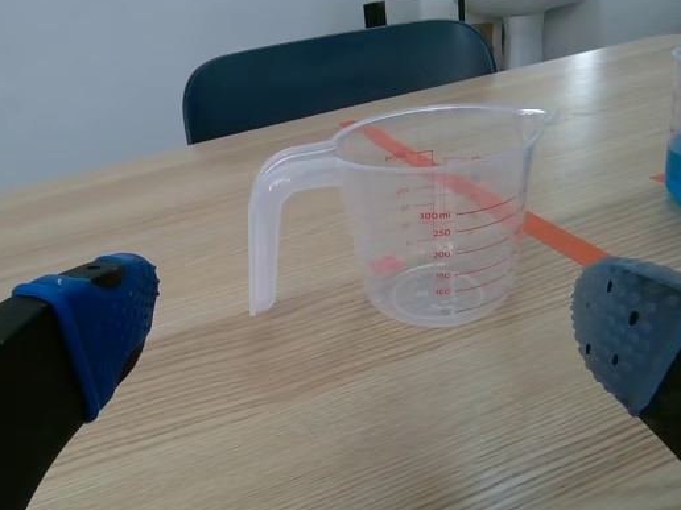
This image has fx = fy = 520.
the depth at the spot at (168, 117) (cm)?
149.1 centimetres
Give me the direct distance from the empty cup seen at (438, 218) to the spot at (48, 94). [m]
1.341 metres
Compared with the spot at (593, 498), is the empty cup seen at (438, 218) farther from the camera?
Yes
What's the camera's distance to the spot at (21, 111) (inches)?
48.1 inches
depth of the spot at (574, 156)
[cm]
42.5 centimetres
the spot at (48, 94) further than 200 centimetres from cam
No
